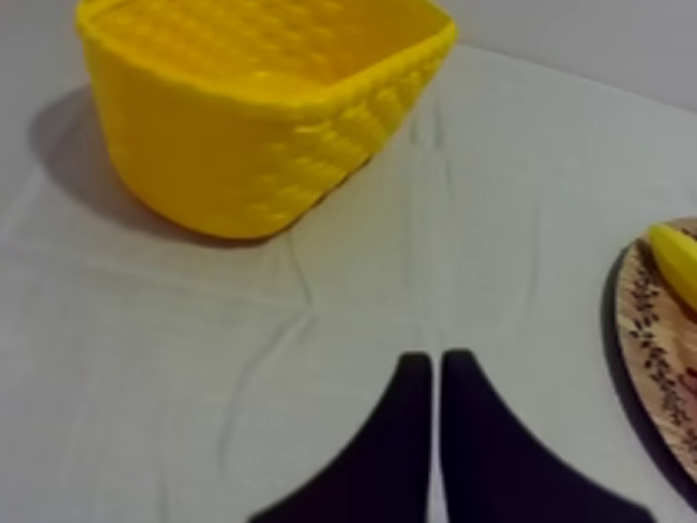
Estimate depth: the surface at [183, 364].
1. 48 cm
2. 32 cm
2
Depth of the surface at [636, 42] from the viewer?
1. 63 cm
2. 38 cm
1
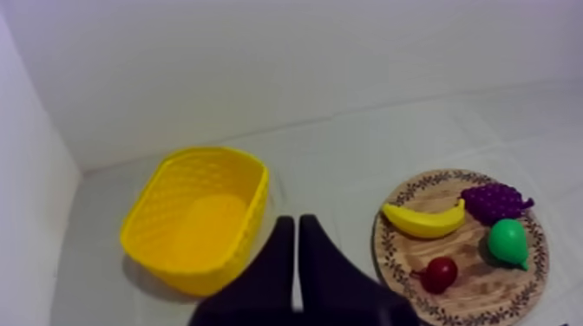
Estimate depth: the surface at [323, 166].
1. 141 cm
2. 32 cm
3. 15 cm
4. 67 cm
4
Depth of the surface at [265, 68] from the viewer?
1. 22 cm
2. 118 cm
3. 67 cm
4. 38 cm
3
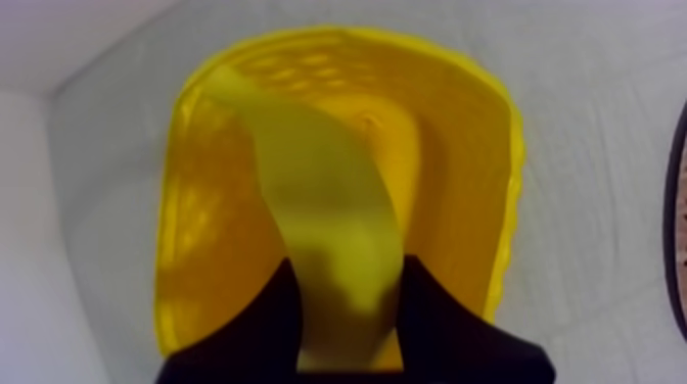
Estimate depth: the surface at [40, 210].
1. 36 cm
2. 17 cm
1
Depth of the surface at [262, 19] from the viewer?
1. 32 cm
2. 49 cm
1
